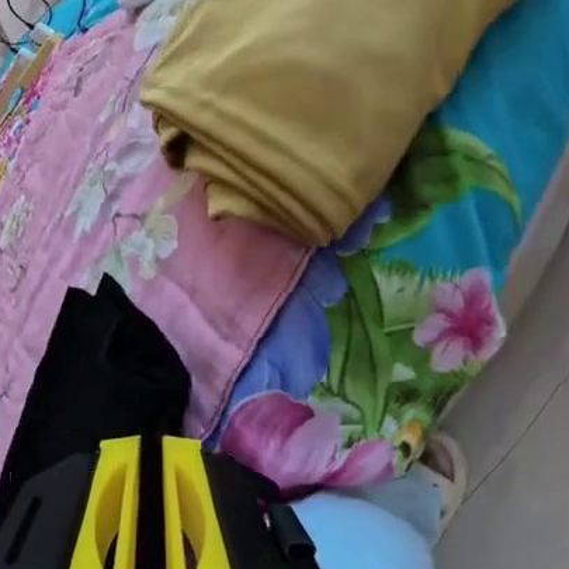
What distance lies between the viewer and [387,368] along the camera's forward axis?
0.741 ft

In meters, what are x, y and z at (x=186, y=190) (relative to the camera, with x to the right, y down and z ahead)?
(-0.063, -0.067, 0.276)

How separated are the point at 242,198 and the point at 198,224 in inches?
2.64

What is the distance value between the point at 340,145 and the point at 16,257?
0.518 metres

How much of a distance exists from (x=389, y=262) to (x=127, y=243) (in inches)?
8.01

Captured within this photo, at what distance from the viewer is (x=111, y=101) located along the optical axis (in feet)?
1.410

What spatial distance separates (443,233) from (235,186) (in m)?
0.107

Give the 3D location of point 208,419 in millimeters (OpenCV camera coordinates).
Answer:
(-43, 77, 218)

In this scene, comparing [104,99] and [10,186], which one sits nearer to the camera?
[104,99]

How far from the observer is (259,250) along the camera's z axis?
0.225 metres

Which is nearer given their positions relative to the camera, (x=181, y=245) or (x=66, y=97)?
(x=181, y=245)

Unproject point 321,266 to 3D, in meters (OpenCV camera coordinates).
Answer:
(0.019, -0.010, 0.213)

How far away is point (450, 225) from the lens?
212 mm

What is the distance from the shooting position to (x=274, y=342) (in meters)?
0.215

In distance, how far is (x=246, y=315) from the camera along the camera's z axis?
0.719 ft

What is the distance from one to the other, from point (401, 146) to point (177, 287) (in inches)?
6.08

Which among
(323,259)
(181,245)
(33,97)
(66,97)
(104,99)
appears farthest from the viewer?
(33,97)

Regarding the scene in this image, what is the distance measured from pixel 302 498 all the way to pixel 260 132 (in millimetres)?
199

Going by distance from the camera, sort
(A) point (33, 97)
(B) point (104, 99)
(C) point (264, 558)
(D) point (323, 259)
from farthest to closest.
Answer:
(A) point (33, 97) > (B) point (104, 99) > (D) point (323, 259) > (C) point (264, 558)

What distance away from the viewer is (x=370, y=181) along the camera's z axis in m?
0.184

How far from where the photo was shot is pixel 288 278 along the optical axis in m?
0.214

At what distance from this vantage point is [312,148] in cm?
18.2

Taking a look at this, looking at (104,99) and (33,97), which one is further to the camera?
(33,97)
